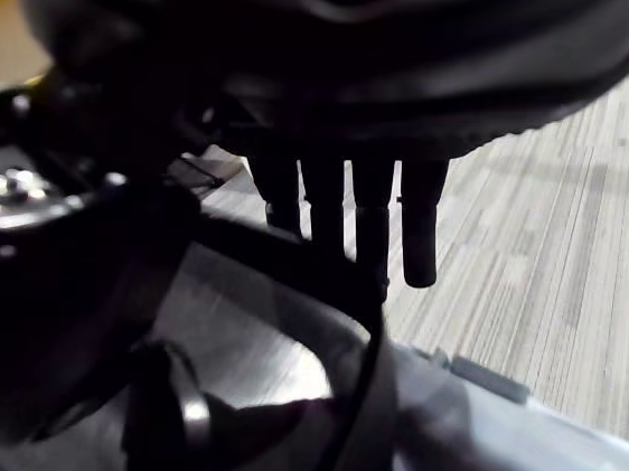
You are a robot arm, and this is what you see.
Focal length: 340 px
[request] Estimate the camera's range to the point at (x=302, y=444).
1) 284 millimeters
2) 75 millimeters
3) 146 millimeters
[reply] 2
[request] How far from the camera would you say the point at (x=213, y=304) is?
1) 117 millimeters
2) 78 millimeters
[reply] 1
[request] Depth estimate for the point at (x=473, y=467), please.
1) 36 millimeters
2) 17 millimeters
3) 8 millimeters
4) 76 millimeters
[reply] 4
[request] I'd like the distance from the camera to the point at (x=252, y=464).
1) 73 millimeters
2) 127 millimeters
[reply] 1
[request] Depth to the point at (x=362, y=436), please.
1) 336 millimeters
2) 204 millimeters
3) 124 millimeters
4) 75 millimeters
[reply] 4
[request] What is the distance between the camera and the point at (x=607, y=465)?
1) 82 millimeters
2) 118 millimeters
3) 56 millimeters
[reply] 1
